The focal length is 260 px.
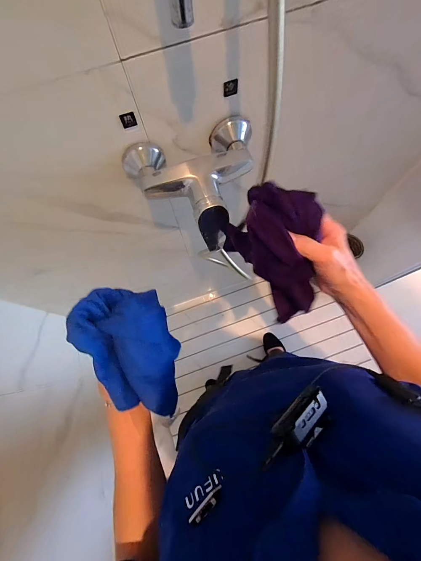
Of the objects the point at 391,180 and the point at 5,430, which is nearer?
the point at 5,430

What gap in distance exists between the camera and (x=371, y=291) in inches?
12.82

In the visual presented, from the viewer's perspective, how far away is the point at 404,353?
1.063ft

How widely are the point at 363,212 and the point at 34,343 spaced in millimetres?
1114

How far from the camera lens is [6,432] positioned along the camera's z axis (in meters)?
0.576

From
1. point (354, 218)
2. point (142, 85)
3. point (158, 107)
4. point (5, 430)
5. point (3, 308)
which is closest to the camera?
point (142, 85)

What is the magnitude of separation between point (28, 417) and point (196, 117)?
777 millimetres

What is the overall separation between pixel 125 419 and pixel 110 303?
0.541 ft

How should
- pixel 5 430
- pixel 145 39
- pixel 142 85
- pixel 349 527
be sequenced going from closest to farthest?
pixel 349 527
pixel 145 39
pixel 142 85
pixel 5 430

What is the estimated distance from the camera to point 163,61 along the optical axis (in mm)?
301

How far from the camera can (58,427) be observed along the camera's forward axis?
0.735 meters

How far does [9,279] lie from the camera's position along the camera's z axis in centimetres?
64.8

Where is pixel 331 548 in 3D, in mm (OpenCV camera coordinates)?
(70, 155, 150)

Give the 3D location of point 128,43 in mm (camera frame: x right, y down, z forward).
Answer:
(-87, -251, 275)

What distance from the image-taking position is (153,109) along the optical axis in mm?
349

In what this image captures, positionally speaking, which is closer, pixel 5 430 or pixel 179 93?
pixel 179 93

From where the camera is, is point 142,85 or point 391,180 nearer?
point 142,85

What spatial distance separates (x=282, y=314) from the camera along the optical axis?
42.6 centimetres

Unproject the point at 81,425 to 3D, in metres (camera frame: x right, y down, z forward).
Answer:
(-0.403, 0.455, 0.815)

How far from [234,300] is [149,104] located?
1.061 meters

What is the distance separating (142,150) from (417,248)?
2.794 ft

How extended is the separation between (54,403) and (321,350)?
1.075 meters

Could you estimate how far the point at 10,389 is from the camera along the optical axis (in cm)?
64.2
